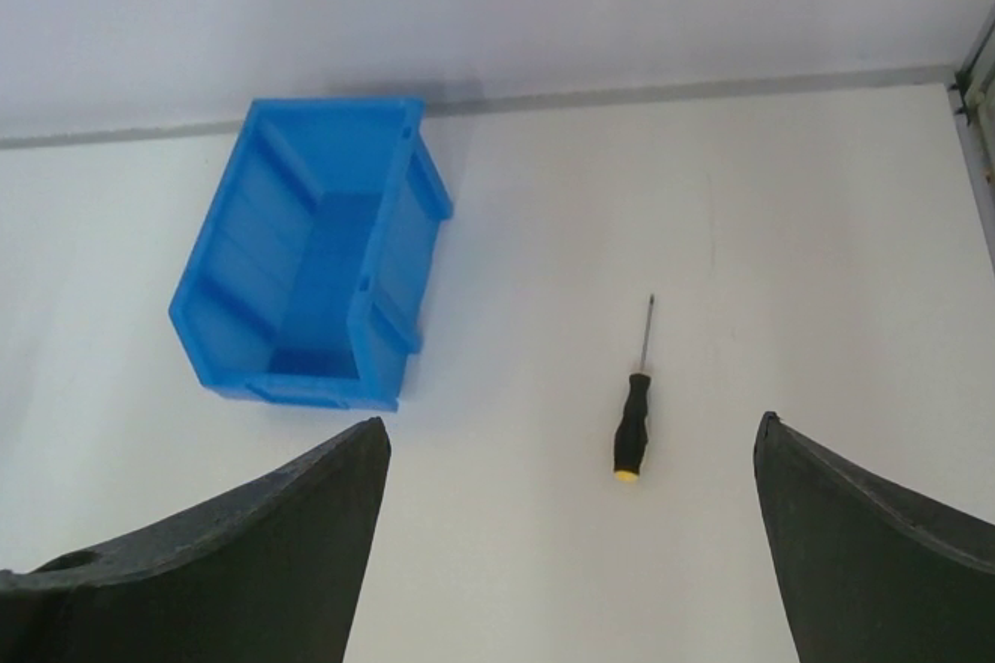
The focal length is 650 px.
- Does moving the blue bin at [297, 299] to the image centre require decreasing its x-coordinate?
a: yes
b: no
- b
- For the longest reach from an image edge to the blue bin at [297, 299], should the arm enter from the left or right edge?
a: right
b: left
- a
